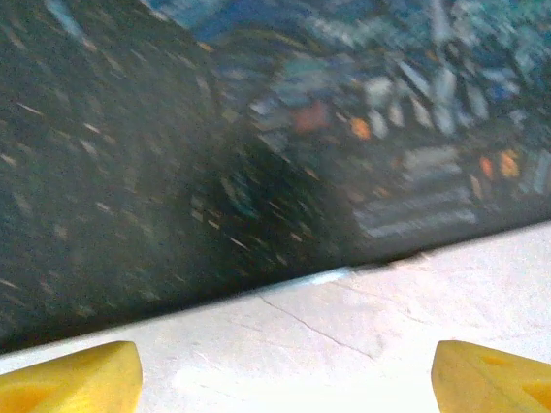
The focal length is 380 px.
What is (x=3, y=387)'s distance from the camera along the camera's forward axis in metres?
0.069

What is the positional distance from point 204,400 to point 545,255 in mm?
165

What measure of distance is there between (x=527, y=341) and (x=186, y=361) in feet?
0.504

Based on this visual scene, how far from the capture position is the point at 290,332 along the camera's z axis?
16.2 cm

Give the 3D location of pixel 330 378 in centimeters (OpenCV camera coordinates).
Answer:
(2.4, 7.6, 16.4)

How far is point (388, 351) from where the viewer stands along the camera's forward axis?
165 mm

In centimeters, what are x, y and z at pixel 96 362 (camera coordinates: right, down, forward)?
(-3.7, 3.2, 7.7)

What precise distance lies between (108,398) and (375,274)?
0.117 meters

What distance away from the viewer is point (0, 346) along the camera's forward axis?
15.5 cm

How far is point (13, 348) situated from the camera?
155mm

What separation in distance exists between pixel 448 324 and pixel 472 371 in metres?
0.103

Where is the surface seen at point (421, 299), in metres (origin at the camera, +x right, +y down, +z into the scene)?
(0.064, 0.041, 0.165)

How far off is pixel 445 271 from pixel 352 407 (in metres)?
0.073

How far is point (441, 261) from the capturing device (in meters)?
0.165

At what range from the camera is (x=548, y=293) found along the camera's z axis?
0.554ft

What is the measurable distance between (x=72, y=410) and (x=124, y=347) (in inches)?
0.82

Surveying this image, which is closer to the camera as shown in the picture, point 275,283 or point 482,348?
point 482,348

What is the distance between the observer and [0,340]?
15.5 cm

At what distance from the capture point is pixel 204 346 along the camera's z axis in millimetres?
160

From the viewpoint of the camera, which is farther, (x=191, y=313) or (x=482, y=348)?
(x=191, y=313)
